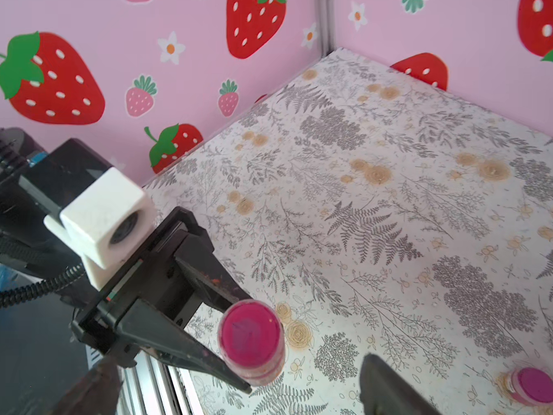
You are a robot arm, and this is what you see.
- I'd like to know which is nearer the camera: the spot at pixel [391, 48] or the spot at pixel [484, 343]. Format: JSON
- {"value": "spot at pixel [484, 343]"}
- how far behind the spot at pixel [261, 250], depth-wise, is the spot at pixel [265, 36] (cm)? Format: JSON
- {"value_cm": 20.6}
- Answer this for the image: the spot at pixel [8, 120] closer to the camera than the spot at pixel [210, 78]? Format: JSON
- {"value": true}
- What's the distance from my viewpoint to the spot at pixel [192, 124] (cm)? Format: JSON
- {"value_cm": 74.8}
